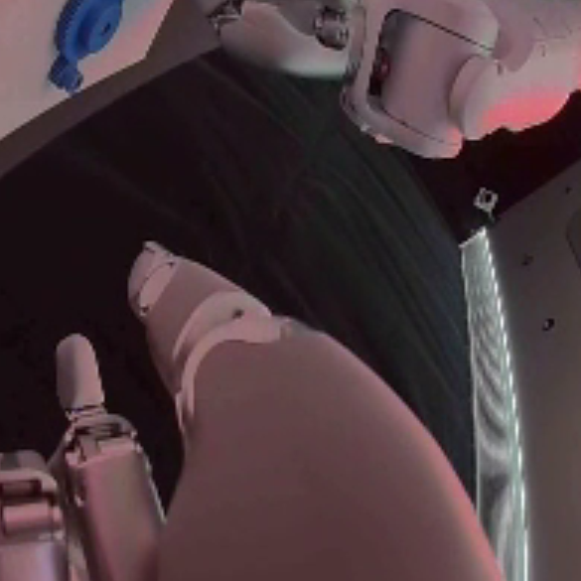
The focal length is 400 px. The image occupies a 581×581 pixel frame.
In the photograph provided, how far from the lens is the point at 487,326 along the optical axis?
2285 millimetres

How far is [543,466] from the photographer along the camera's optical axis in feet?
4.820

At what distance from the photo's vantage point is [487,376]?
2022 mm

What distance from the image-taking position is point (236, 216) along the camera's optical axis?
3.122 feet

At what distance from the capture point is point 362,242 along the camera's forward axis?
4.973 ft

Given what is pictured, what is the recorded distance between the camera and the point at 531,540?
1.292 m

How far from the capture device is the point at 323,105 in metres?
1.911

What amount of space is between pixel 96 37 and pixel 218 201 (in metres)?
0.666

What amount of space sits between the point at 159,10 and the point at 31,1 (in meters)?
0.190

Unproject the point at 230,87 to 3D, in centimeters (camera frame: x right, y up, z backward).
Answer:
(-16.8, 52.1, -124.3)

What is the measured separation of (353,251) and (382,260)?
0.805 feet

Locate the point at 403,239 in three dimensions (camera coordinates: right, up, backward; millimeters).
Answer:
(544, 205, -1949)

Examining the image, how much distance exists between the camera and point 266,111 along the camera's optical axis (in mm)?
1370

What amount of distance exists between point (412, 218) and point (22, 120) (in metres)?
2.149

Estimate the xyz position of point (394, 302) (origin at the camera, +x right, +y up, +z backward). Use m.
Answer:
(0.399, -0.027, -1.548)

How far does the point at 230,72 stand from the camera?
4.259 feet
